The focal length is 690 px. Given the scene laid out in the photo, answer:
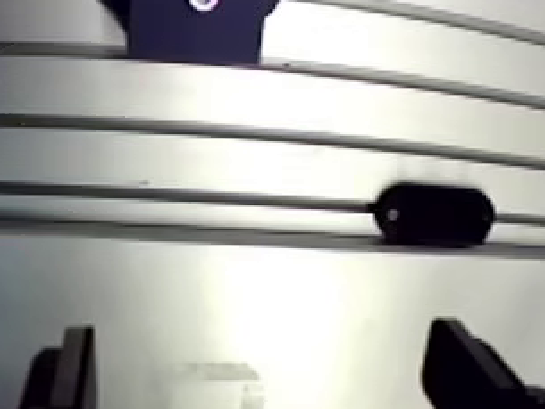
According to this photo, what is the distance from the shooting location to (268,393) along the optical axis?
560 millimetres

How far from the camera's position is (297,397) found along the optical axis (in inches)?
22.40

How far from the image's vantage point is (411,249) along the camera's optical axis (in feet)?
1.741

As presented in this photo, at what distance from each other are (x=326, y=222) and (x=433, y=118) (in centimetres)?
11.3

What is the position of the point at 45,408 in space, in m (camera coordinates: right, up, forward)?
(-0.042, -0.039, 0.121)

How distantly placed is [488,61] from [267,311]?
255 millimetres

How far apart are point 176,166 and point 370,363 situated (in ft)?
0.788

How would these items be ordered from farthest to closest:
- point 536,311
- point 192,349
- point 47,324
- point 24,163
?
point 536,311, point 192,349, point 47,324, point 24,163

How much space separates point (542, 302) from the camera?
23.03 inches

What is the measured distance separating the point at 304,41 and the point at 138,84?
0.376ft

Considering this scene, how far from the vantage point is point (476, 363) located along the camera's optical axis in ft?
0.488

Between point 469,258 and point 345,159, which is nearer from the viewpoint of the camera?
point 345,159

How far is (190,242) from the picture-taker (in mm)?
486

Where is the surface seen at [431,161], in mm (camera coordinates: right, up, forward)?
(122, 33, 514)

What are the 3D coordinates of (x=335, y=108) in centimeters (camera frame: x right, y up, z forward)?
(4.5, 6.7, 47.9)

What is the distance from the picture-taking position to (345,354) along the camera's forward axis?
0.560 meters

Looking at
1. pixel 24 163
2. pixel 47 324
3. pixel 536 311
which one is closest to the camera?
pixel 24 163

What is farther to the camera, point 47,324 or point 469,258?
point 469,258

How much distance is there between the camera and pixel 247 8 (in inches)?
14.44

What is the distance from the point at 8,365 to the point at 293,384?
23.5 cm

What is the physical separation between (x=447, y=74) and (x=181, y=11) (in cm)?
21.7

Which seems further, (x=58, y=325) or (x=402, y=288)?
(x=402, y=288)

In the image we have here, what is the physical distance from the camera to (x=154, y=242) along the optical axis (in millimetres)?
479
